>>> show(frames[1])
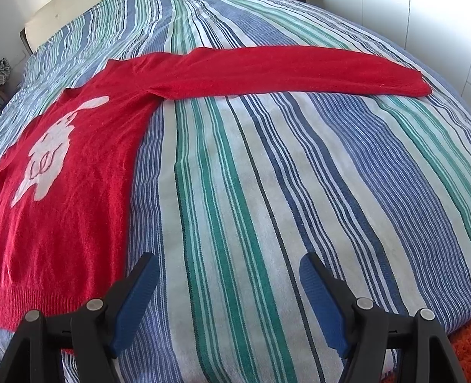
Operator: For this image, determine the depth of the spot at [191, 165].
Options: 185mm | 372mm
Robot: 185mm
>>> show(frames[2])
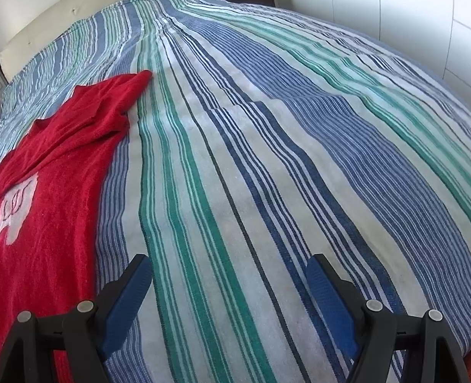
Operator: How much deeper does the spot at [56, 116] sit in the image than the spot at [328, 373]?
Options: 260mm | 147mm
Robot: 260mm
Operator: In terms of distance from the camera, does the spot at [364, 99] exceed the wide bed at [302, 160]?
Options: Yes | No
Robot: Yes
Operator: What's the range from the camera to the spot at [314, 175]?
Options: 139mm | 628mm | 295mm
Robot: 139mm
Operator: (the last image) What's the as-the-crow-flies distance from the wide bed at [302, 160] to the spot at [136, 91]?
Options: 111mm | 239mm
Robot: 239mm
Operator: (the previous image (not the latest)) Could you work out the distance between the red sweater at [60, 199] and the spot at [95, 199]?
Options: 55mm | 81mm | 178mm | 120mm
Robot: 55mm
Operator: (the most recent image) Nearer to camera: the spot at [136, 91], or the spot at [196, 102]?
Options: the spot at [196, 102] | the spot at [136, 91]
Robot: the spot at [196, 102]
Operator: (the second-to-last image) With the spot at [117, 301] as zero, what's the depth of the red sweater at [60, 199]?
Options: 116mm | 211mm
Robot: 116mm
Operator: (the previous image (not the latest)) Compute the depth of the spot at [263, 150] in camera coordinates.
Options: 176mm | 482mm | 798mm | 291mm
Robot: 176mm
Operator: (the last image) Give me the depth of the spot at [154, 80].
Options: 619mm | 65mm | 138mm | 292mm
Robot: 292mm
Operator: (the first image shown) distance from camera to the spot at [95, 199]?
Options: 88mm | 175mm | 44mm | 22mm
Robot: 175mm
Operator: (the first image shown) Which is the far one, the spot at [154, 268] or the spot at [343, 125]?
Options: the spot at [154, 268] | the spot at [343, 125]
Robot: the spot at [343, 125]
